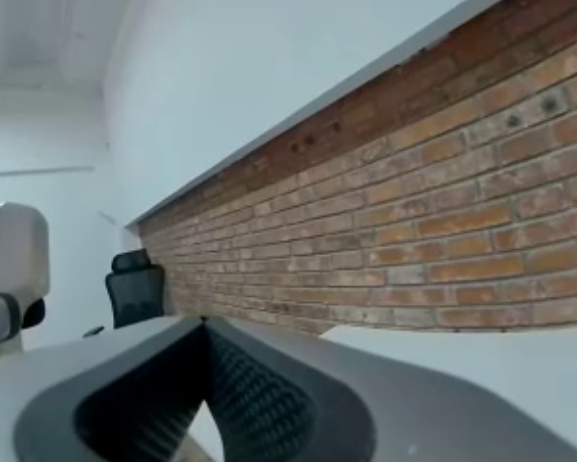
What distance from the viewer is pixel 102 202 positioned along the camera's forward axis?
2630 millimetres

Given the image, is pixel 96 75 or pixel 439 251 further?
pixel 96 75

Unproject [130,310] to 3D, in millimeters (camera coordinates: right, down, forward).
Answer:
(-1208, 666, 2106)

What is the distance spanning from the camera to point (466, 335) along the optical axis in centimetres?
71.4

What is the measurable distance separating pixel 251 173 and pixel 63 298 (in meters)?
2.37

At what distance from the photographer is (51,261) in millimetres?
2243

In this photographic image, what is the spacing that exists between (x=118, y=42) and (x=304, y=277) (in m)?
2.60

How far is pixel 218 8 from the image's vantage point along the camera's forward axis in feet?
3.10

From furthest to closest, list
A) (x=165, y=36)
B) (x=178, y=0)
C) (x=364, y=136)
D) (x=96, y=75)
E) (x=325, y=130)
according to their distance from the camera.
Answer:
1. (x=96, y=75)
2. (x=165, y=36)
3. (x=178, y=0)
4. (x=325, y=130)
5. (x=364, y=136)

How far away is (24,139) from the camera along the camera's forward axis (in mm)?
2134

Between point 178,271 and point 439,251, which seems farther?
point 178,271

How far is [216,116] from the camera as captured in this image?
1.10 meters

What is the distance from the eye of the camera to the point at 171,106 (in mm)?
1394

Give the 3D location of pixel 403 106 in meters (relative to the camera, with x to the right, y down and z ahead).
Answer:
(0.310, -0.308, 0.727)

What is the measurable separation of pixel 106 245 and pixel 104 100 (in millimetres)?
1668

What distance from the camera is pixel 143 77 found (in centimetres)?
165.2

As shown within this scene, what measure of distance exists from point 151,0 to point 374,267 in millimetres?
1957

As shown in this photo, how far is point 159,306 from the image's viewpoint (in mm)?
2161

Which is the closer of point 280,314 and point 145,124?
point 280,314

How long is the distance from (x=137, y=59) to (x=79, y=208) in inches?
65.09

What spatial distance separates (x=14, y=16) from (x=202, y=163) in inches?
88.23

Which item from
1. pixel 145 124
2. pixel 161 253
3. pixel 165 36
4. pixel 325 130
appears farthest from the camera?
pixel 161 253

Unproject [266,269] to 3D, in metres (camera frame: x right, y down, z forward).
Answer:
(-0.089, 0.164, 1.277)
